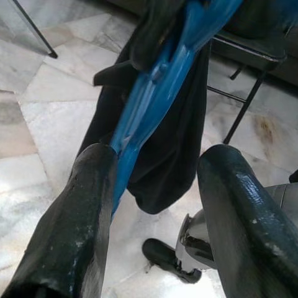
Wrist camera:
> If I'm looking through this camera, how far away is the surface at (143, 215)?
78.7 centimetres
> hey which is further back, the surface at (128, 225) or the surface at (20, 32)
the surface at (20, 32)
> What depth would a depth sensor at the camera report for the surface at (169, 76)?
12.5 centimetres
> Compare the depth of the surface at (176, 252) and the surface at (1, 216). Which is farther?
the surface at (1, 216)
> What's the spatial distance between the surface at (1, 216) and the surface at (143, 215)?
41.5 centimetres
